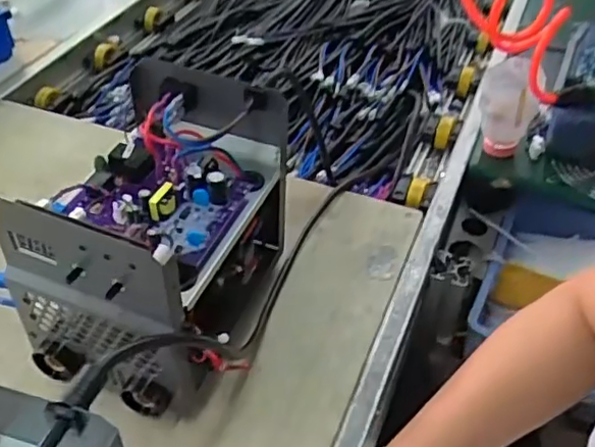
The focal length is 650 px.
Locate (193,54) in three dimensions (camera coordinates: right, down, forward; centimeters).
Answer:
(-16.7, -27.0, 103.4)

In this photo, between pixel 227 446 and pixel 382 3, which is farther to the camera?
pixel 382 3

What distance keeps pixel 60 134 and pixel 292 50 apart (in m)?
0.431

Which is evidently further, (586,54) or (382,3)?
(382,3)

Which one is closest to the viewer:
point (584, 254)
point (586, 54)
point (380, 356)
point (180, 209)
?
point (180, 209)

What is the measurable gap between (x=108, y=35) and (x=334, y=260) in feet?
1.948

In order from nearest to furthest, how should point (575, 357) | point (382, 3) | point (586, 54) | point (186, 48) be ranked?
point (575, 357) → point (586, 54) → point (186, 48) → point (382, 3)

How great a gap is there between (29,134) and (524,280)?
618 millimetres

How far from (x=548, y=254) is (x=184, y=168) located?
0.474 meters

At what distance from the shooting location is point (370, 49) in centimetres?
107.8

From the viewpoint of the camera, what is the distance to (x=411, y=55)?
1081 millimetres

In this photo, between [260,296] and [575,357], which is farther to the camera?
[260,296]

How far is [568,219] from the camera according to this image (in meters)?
0.770

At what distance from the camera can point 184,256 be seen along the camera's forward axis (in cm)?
47.6

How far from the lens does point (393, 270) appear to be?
25.94 inches

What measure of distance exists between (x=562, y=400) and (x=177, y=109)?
0.374 meters

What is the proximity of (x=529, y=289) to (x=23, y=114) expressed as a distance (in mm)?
653

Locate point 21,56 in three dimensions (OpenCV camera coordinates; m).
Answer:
(-0.420, -0.254, 0.979)

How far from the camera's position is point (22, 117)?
823mm

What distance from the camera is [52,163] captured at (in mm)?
782

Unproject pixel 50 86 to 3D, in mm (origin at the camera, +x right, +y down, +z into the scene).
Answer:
(-350, -194, 912)

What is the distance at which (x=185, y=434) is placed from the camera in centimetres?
52.7

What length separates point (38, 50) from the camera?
0.967 metres
